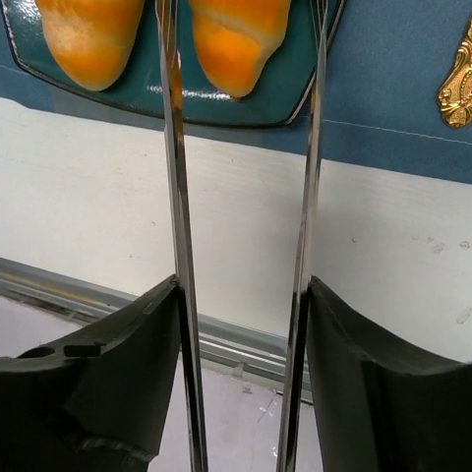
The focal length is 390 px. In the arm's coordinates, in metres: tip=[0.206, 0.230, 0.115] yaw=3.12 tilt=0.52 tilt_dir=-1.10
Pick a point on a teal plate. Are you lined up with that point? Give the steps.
Teal plate: at (274, 102)
Going straight down, the gripper lands at: (294, 200)
Offset right in the image ~ -0.008 m
Offset up in the image ~ 0.059 m
Image right, in the arm's axes = (cos(yaw), sin(yaw)) = (cos(3.12), sin(3.12)) = (-1.000, 0.022)
Image up, in the arm's axes = (-sin(yaw), cos(yaw)) = (-0.022, -1.000)
Move = offset right * image right + offset up * image up = -0.008 * (-1.000, 0.022) + 0.059 * (-0.022, -1.000) = (0.007, -0.059) m
Goal = tip + move = (0.206, 0.230) + (0.007, -0.059) = (0.213, 0.171) m
Length of the move = sqrt(0.007**2 + (-0.059)**2) = 0.059 m
Lined up (within 0.02 m)? 0.059 >= 0.02, so no
